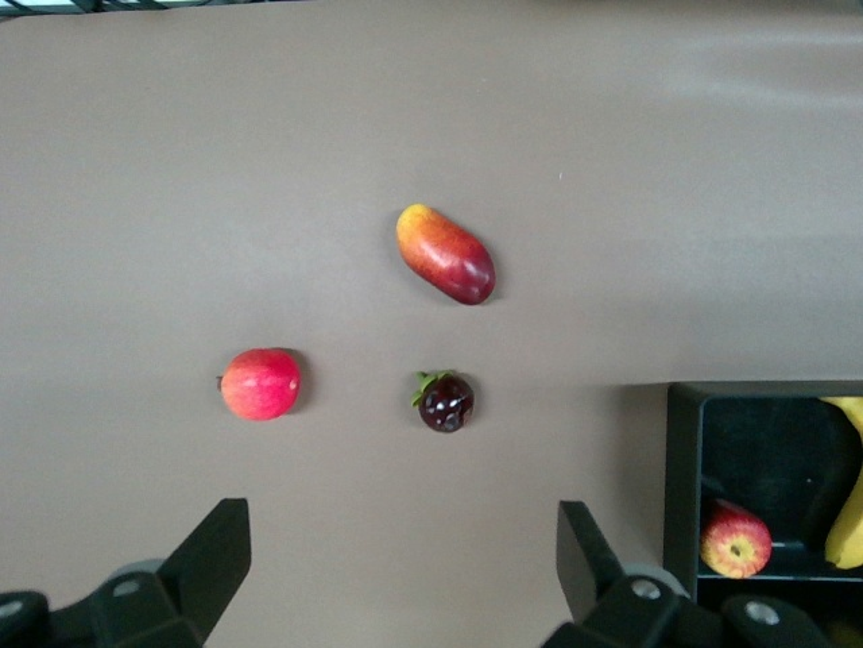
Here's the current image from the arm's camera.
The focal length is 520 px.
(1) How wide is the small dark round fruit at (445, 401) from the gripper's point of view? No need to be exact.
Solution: About 2 in
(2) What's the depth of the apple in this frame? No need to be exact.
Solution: About 20 in
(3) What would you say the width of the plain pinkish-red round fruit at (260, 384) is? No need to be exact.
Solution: About 3 in
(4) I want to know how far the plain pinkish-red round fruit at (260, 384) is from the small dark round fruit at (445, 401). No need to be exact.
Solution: About 7 in
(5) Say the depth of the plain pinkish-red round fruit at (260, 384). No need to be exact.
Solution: About 21 in
